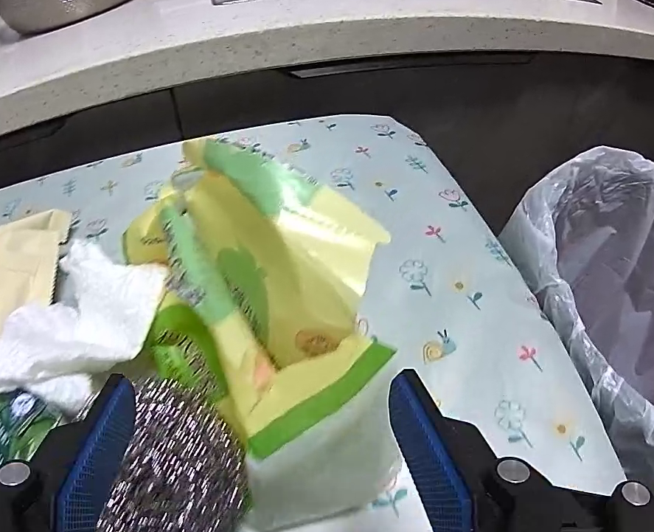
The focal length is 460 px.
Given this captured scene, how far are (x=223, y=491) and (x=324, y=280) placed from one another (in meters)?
0.080

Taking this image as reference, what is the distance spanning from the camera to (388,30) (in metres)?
0.390

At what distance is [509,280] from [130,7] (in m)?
0.529

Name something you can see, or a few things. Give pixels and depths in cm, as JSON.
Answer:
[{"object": "yellow-green bag", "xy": [260, 302], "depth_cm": 14.4}, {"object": "stone counter", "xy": [334, 29], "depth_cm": 37.8}, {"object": "floral tablecloth", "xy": [467, 288], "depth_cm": 24.6}, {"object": "steel scourer", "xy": [179, 487], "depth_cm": 13.8}]

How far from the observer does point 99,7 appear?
46.1 cm

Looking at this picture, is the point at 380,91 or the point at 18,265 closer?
the point at 18,265

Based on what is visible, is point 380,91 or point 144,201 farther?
point 380,91

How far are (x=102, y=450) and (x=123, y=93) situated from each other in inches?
14.41

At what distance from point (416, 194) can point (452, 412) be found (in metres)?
0.155

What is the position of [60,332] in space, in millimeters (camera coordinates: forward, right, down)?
(182, -121, 31)

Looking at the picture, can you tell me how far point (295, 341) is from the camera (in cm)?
13.9

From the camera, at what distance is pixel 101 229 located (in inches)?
11.28

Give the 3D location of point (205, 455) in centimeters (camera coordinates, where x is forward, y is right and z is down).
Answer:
(14.3, -4.0, 6.5)

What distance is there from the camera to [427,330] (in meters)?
0.228

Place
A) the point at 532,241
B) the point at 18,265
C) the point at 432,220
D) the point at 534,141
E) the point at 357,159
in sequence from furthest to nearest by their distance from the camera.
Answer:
the point at 534,141
the point at 357,159
the point at 432,220
the point at 532,241
the point at 18,265

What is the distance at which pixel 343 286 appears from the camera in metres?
0.138

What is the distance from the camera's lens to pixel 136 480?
0.452ft

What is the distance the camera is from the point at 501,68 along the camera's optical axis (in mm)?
461
